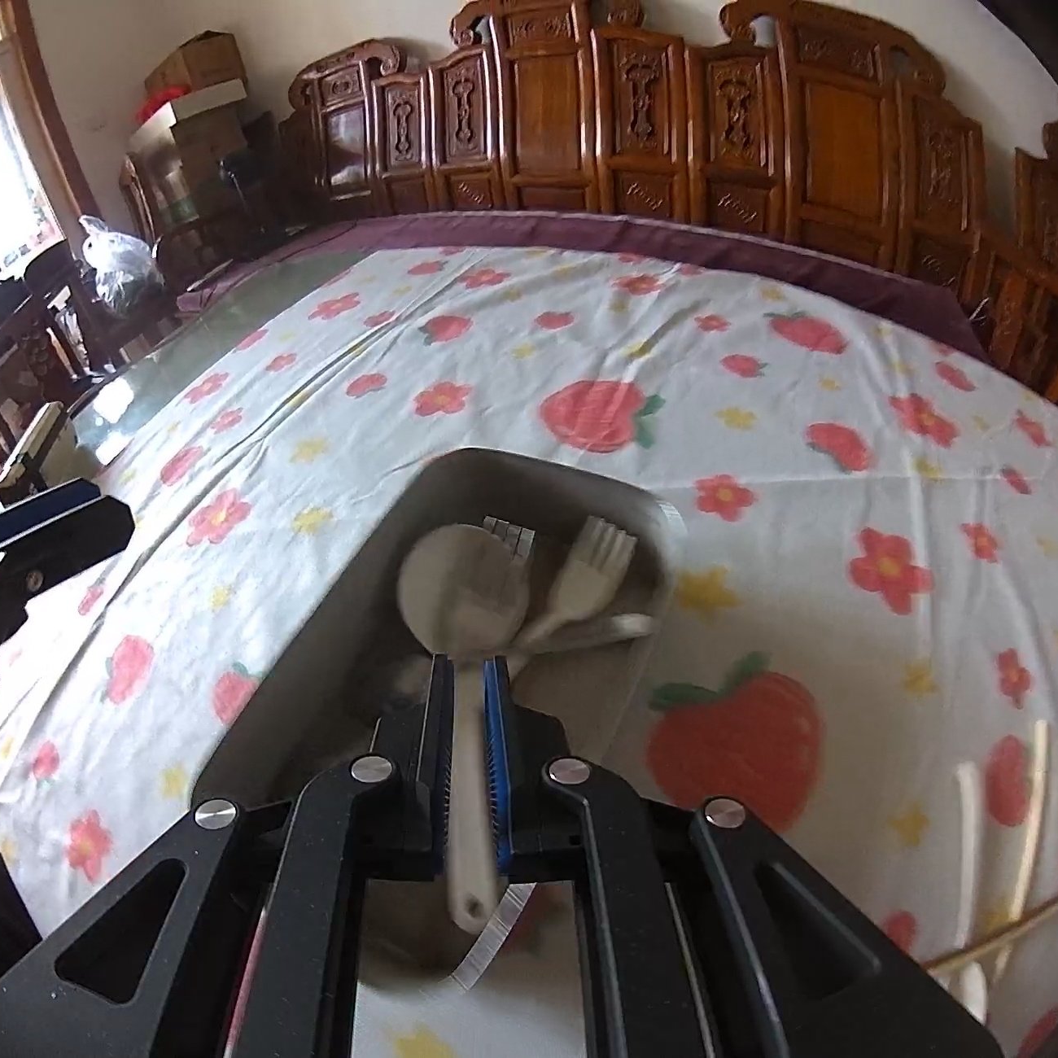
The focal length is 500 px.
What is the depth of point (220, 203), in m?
1.267
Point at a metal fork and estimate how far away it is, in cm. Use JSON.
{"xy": [509, 570], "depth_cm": 21.9}
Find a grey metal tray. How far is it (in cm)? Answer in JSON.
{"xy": [324, 619], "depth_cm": 19.8}
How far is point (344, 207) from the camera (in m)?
1.354
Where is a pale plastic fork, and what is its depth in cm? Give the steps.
Position in the image: (584, 579)
Endpoints: (552, 582), (601, 611)
Size in the image = sqrt((601 - 552)**2 + (611 - 582)**2) = 57 px
Real size ~ 2.7 cm
Depth = focal length * real size / size in the image = 500 * 2.7 / 57 = 23.7 cm
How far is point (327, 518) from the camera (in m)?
0.304
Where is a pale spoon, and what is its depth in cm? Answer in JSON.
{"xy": [446, 587], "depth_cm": 22.1}
